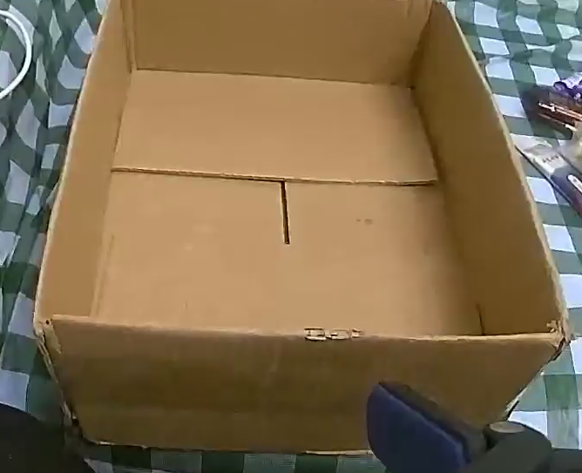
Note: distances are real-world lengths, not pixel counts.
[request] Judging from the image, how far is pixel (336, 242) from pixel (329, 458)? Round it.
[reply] The distance is about 16 cm.
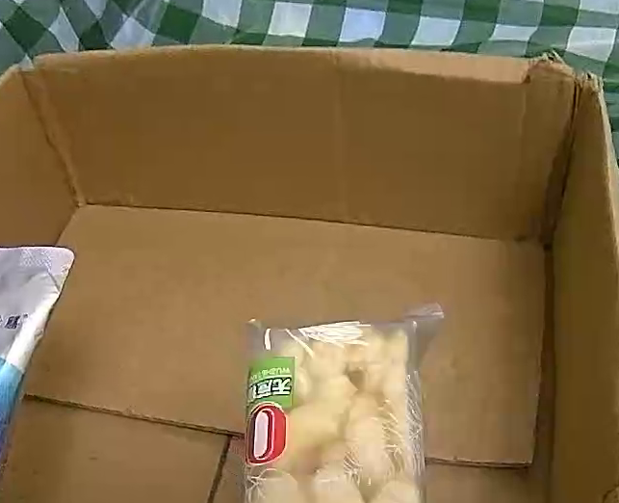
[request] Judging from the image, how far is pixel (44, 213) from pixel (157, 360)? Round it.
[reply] The distance is about 11 cm.
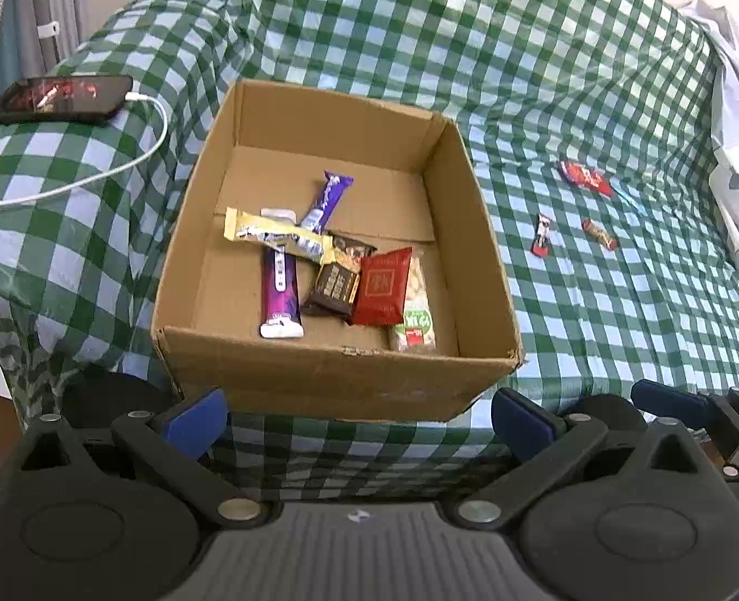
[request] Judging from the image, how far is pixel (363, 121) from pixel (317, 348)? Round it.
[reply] The distance is about 34 cm.
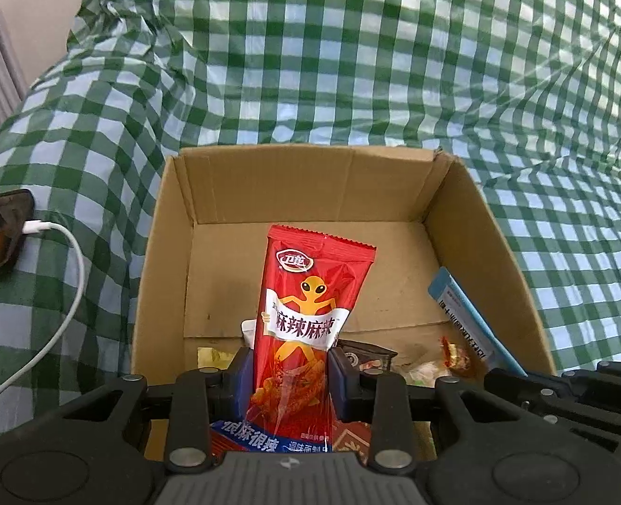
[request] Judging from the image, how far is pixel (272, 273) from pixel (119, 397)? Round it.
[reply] The distance is about 11 cm.
